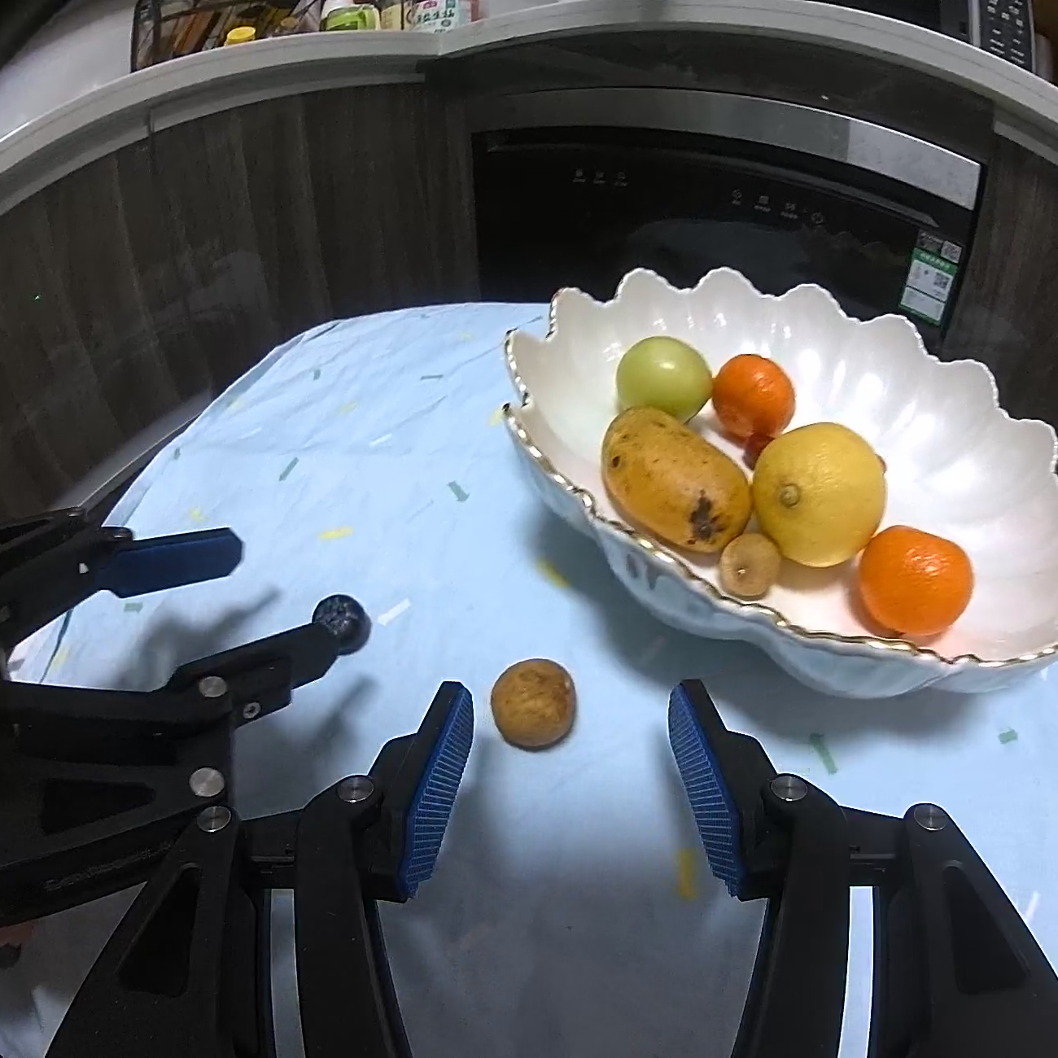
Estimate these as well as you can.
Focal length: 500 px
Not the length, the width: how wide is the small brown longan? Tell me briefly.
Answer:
Width-wise, the small brown longan comes in at 0.025 m.
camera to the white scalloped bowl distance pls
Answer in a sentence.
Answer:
The distance from the camera to the white scalloped bowl is 0.197 m.
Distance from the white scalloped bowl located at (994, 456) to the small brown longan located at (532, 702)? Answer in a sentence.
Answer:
The estimated distance from the white scalloped bowl to the small brown longan is 0.269 m.
